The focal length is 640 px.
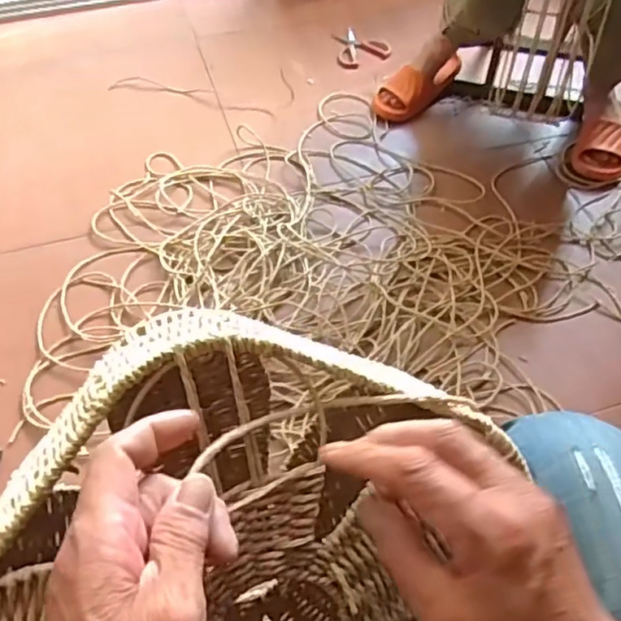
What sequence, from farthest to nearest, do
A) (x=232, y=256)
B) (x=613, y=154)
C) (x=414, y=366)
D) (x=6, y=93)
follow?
(x=6, y=93), (x=613, y=154), (x=232, y=256), (x=414, y=366)

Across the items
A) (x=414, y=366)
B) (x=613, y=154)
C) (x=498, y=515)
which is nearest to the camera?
(x=498, y=515)

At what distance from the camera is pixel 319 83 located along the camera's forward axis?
1.39 metres

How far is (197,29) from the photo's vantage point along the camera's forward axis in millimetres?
1522

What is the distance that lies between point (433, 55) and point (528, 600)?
3.925ft

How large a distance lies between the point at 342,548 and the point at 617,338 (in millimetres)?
804

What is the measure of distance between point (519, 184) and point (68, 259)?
85.1cm

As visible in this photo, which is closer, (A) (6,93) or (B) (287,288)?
(B) (287,288)

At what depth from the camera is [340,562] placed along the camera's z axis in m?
0.38

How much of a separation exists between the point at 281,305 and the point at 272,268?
0.07 m

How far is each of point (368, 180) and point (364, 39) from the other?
0.47 m

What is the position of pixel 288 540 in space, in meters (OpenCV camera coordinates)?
(-0.012, 0.131, 0.365)

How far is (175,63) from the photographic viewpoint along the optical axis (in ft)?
4.70

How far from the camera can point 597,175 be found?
120.8 centimetres

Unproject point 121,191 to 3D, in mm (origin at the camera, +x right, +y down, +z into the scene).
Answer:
(-353, -222, 1189)

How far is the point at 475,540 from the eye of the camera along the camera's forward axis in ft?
0.92

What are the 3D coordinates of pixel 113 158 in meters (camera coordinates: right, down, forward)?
(-0.389, -0.299, 1.259)

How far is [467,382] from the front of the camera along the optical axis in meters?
0.97

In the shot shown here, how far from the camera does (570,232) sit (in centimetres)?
115.5

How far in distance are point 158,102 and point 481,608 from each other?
1.28 meters

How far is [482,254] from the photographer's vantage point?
1.11 m

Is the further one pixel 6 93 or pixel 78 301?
pixel 6 93
